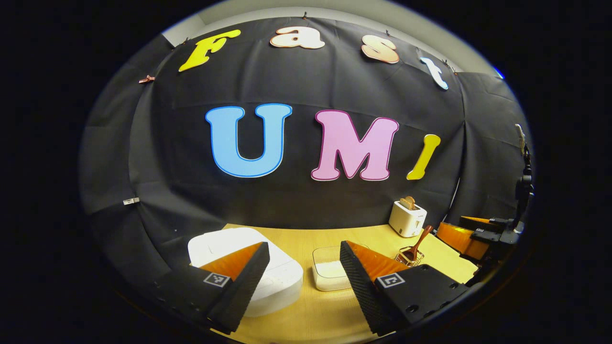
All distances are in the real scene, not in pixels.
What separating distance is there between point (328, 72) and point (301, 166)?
1.437ft

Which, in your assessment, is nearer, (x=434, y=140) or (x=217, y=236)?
(x=217, y=236)

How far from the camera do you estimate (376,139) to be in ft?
1.841

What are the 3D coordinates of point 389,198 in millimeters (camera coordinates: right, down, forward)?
(422, 126, 692)

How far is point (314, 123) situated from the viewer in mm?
529

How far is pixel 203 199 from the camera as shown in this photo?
0.615 m

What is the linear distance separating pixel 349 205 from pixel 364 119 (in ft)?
1.437

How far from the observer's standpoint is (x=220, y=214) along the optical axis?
66.8cm

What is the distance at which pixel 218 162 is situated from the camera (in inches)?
21.43

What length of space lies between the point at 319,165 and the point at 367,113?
0.998 ft

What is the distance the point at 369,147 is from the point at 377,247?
20.04 inches

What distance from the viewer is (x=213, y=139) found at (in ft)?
1.666

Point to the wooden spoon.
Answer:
[420,237]

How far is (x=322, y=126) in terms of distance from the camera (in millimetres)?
535

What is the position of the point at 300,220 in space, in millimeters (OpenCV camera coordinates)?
(-27, 244, 715)

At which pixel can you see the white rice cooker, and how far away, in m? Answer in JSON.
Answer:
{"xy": [282, 274], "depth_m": 0.258}

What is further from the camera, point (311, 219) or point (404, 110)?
point (311, 219)

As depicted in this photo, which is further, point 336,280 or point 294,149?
point 294,149

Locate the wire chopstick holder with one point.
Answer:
(411, 255)

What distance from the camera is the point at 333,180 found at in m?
0.626
